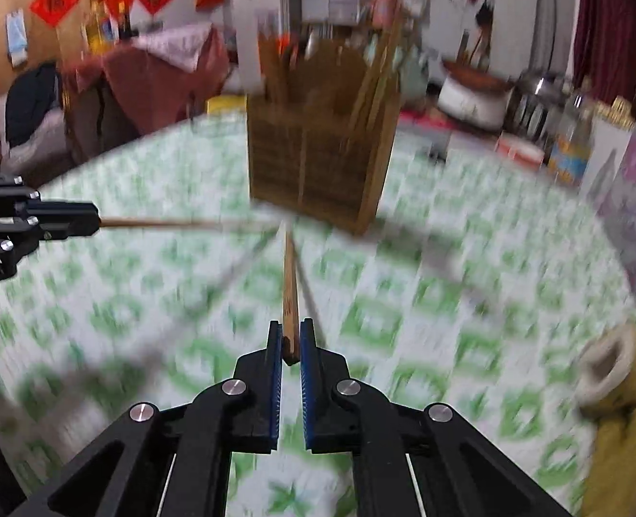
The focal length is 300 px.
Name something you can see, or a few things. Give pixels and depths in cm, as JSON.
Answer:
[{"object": "holder", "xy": [320, 158], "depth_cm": 27.6}]

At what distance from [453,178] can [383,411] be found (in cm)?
47.7

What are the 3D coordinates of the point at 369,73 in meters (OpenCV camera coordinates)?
(0.044, -0.145, 0.199)

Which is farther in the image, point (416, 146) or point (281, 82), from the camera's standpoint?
point (416, 146)

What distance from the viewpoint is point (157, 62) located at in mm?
1221

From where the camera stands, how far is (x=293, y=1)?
71.09 inches

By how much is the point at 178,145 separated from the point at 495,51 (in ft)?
7.192

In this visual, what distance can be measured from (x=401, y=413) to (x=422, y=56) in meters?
0.984

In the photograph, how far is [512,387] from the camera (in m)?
0.182

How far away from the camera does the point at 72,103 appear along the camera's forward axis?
1.058 m

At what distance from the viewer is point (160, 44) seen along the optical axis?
1.165 metres

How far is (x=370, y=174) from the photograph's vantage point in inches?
10.36

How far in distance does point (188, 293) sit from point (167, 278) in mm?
29

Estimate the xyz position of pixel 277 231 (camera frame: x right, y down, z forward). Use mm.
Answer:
(-42, -28, 307)

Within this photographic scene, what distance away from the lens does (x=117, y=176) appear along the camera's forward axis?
39.1 centimetres

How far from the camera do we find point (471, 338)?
218 mm

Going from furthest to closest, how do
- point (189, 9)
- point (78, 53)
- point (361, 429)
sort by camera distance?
point (189, 9), point (78, 53), point (361, 429)
